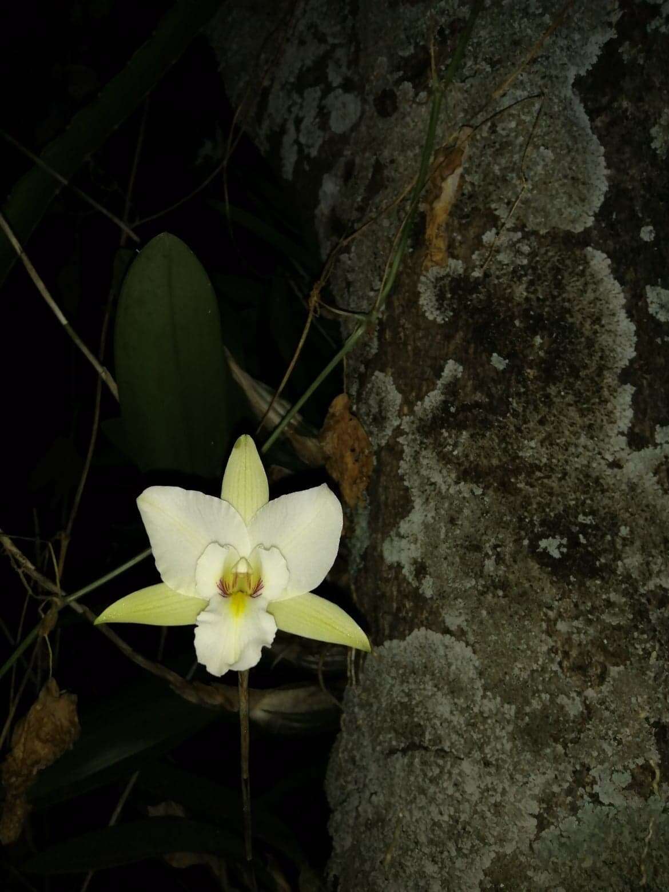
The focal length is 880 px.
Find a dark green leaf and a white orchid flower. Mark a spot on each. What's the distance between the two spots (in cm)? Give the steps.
Dark green leaf: pixel (171, 363), depth ~ 31.9 cm
White orchid flower: pixel (240, 565), depth ~ 30.0 cm
Gap across the image ~ 7.6 cm
Depth gap = 31.9 - 30.0 = 1.9 cm
Total distance = sqrt(gap across the image**2 + depth gap**2) = sqrt(7.6**2 + 1.9**2) = 7.8 cm
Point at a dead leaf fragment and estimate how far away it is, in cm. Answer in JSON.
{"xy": [442, 198], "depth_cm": 31.5}
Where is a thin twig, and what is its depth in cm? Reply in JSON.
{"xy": [101, 354], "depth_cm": 38.6}
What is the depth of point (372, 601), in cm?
32.5
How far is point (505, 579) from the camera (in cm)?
29.2
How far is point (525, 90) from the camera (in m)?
0.306
